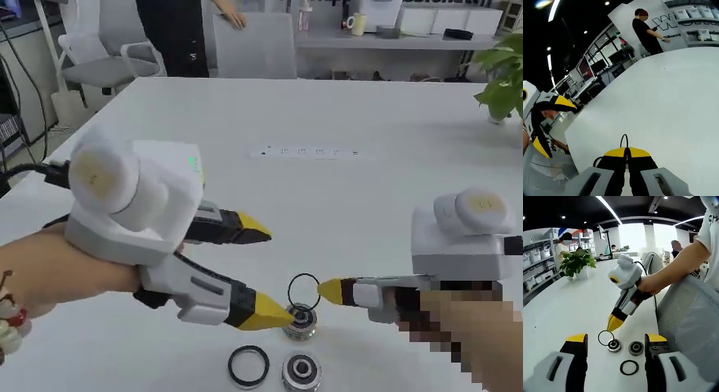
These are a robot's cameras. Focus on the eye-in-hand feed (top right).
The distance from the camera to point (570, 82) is 4.57 meters.
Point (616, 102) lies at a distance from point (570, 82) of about 5.28 meters.
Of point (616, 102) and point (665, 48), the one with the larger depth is point (665, 48).
